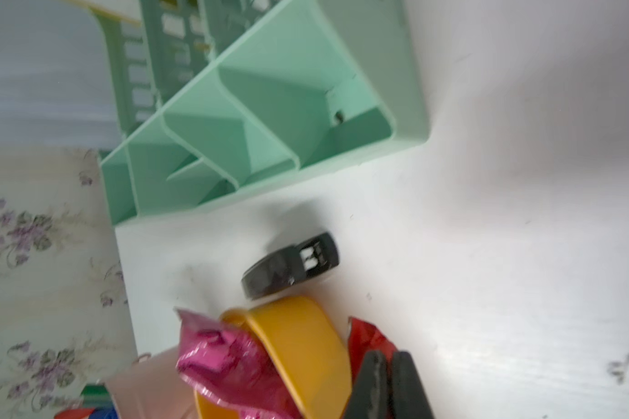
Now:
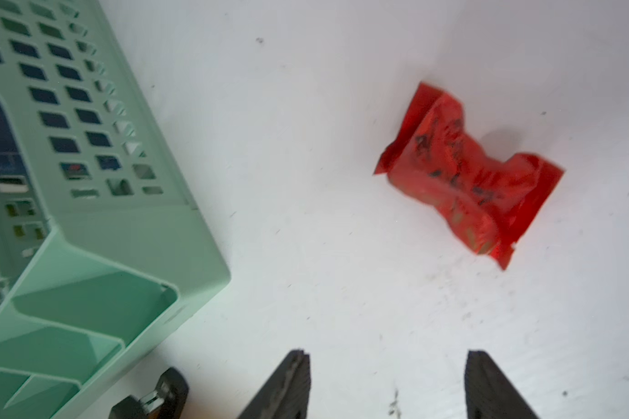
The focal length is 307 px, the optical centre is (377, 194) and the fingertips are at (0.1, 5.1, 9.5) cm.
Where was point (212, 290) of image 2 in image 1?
[405, 143]
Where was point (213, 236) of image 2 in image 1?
[422, 80]
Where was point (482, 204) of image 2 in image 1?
out of view
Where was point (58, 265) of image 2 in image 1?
[279, 41]
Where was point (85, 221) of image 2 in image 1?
out of view
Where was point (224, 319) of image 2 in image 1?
[401, 182]
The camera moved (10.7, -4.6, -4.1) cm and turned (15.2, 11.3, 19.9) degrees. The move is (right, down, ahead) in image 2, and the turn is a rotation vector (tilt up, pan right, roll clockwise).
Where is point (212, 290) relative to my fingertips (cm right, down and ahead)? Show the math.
Same point in image 1: (405, 143)
Lens distortion: small
Without the rotation = (405, 143) rotated by (-15.2, -11.3, -19.9) degrees = (340, 228)
Shift in x = 340 - 212 = 128 px
Pixels from centre = 340 - 377 = -37 px
Depth = (focal length · move right - pixels from centre · move ahead) / shift = (307 · 10.7 - (-37) · (-4.1)) / 128 = (3284.9 - 151.7) / 128 = 3133.2 / 128 = 24.5 cm
Right of the camera ≈ -13.2 cm
Down from the camera ≈ 7.2 cm
Offset = (right, down, depth) - fingertips = (-13.2, 7.2, 24.5) - (0.1, 5.1, 9.5) = (-13.3, 2.1, 15.0) cm
Is that point where the fingertips would close? no
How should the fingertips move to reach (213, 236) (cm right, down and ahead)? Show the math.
Same point in image 1: (422, 80)
Lens distortion: small
Without the rotation = (422, 80) rotated by (-15.2, -11.3, -19.9) degrees = (336, 167)
Shift in x = 336 - 213 = 123 px
Pixels from centre = 336 - 377 = -41 px
Depth = (focal length · move right - pixels from centre · move ahead) / shift = (307 · 10.7 - (-41) · (-4.1)) / 123 = (3284.9 - 168.1) / 123 = 3116.8 / 123 = 25.3 cm
Right of the camera ≈ -13.6 cm
Down from the camera ≈ 3.3 cm
Offset = (right, down, depth) - fingertips = (-13.6, 3.3, 25.3) - (0.1, 5.1, 9.5) = (-13.7, -1.8, 15.8) cm
Is that point where the fingertips would close? no
